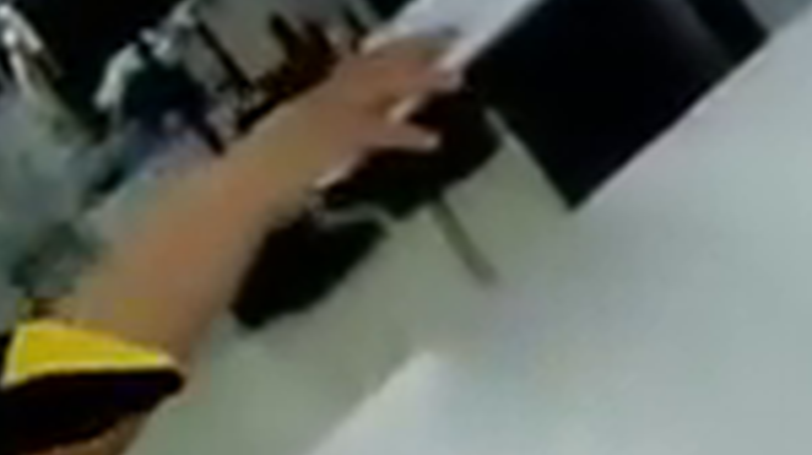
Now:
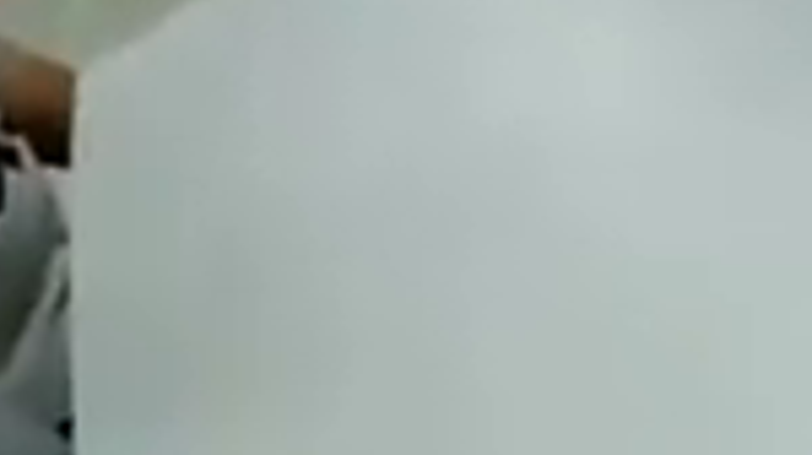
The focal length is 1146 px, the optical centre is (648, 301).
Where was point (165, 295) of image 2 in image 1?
out of view
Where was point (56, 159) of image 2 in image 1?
out of view
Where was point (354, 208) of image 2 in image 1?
out of view
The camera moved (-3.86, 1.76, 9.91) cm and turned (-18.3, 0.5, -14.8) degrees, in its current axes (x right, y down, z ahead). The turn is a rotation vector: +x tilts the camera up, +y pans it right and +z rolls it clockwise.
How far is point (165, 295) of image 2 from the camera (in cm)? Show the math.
In image 1: out of view, so can't triangulate
Estimated depth: about 27.2 cm
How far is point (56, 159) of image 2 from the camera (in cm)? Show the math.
In image 1: out of view, so can't triangulate
Estimated depth: about 71.5 cm
